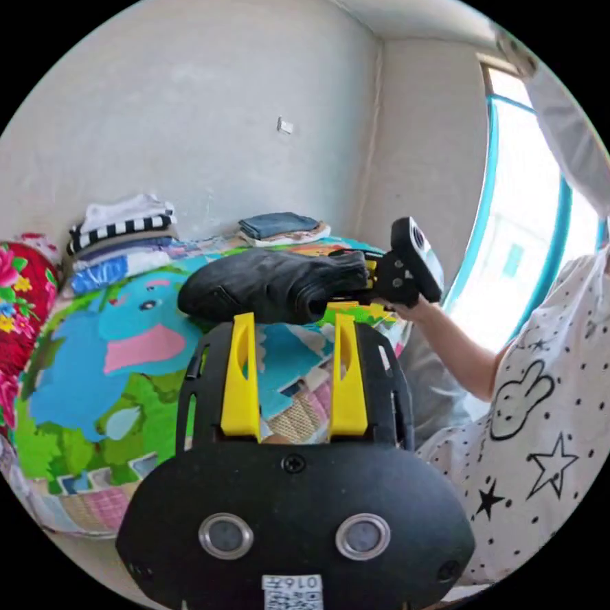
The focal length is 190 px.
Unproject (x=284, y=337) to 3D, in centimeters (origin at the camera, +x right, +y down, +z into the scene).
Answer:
(-3.9, 6.1, 35.7)

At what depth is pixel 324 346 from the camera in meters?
0.344

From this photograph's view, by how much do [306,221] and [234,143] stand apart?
622 millimetres

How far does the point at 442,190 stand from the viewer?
4.139 feet

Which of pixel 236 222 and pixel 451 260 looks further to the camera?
pixel 451 260

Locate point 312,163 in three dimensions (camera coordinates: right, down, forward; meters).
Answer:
(0.066, -1.056, 1.221)

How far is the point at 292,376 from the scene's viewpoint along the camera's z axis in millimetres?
295

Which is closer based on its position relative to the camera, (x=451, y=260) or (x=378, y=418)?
(x=378, y=418)

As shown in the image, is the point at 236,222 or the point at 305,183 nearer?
the point at 236,222

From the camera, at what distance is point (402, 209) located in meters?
1.604

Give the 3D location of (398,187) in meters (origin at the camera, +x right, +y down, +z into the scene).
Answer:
(0.899, -1.118, 1.533)

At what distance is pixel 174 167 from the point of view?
2.246 ft

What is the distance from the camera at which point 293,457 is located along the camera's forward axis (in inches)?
1.81

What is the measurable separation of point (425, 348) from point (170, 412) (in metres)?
0.580

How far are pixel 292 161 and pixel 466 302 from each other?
208.5cm

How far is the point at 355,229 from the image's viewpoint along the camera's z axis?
6.576 feet

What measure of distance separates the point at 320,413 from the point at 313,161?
1.556 m

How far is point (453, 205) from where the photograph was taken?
1.250m

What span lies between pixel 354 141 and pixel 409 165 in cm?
54.8

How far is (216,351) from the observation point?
8.7 centimetres

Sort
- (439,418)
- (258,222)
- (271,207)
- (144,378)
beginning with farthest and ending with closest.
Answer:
(271,207), (258,222), (439,418), (144,378)

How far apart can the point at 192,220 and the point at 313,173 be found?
3.089 feet

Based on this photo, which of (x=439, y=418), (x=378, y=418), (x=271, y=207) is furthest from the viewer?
(x=271, y=207)
